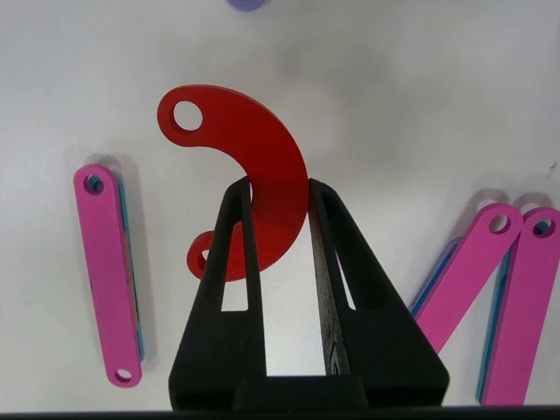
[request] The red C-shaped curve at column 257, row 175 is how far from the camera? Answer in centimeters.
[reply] 12.2cm.
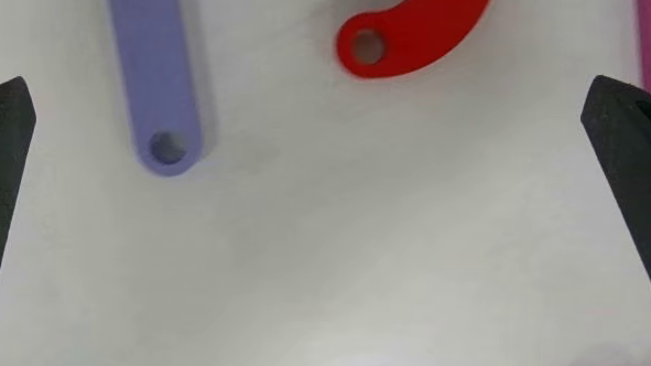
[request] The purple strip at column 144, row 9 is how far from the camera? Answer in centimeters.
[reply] 18.4cm.
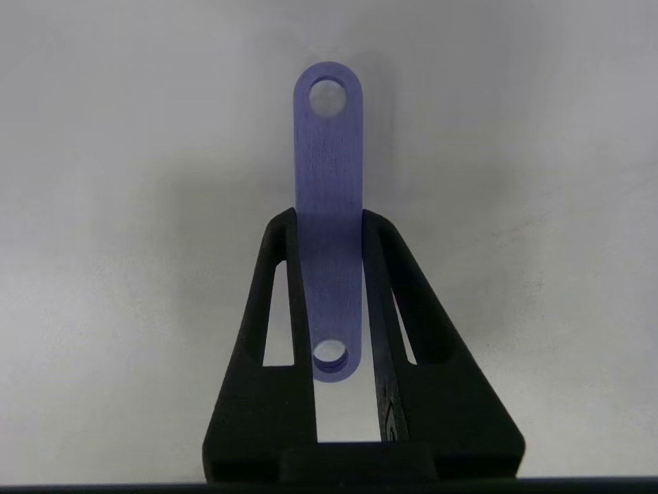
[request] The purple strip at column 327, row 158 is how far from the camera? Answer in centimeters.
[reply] 11.4cm.
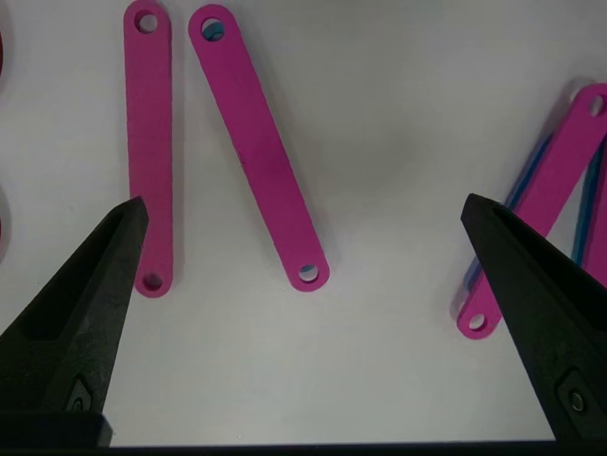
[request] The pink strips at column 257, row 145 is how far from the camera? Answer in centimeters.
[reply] 17.6cm.
